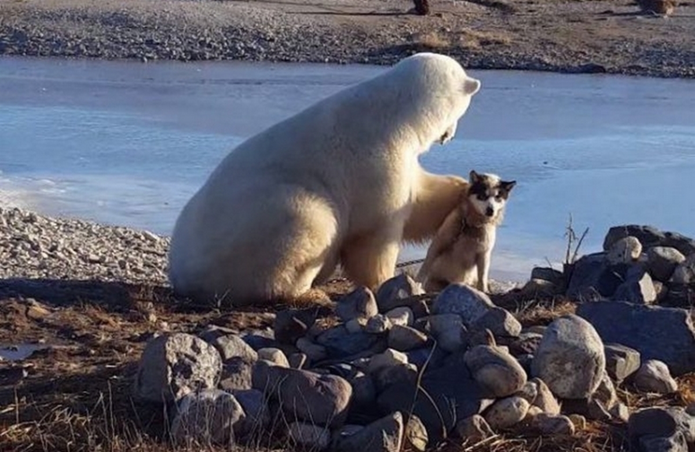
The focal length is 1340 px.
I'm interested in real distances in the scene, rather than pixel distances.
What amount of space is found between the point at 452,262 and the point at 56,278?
262cm

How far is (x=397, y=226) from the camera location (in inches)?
321

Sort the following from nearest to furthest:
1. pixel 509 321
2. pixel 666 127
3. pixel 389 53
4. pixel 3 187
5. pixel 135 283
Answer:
pixel 509 321
pixel 135 283
pixel 3 187
pixel 666 127
pixel 389 53

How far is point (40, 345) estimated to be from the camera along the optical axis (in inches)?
271

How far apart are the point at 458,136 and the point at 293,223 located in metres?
9.78

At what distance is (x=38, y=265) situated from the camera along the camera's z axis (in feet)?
30.6

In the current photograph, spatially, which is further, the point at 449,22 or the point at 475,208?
the point at 449,22

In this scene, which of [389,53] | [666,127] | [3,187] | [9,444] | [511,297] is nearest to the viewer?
[9,444]

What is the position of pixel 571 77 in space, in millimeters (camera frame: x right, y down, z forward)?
(4679, -3105, 28016)

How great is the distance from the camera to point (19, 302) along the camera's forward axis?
7609mm

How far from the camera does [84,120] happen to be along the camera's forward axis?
62.5 feet

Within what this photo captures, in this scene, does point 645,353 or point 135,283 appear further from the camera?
point 135,283

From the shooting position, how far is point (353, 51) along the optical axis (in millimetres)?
32125

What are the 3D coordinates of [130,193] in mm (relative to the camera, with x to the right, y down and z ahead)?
(-2159, -325, 13305)

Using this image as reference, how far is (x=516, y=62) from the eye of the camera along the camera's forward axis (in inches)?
1197

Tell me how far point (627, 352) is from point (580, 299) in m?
1.50

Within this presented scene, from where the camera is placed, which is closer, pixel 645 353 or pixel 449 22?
pixel 645 353

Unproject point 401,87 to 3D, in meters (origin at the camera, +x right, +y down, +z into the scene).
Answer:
(0.33, -0.86, 8.29)

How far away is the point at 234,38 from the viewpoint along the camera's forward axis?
33.6 metres

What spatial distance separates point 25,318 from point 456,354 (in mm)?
2978

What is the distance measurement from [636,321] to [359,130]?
265 cm

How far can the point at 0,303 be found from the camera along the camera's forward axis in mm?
7570

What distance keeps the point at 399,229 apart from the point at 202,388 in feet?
11.2
